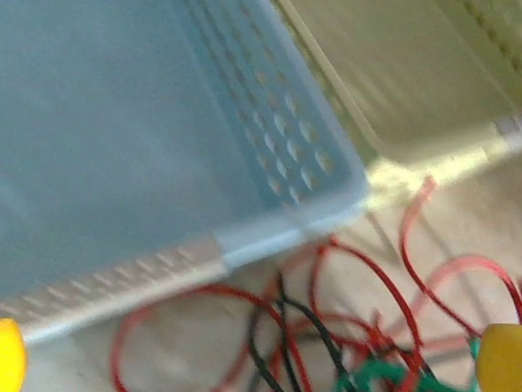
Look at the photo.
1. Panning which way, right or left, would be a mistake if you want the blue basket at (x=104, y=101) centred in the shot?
right
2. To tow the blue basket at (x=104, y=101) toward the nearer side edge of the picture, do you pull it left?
yes
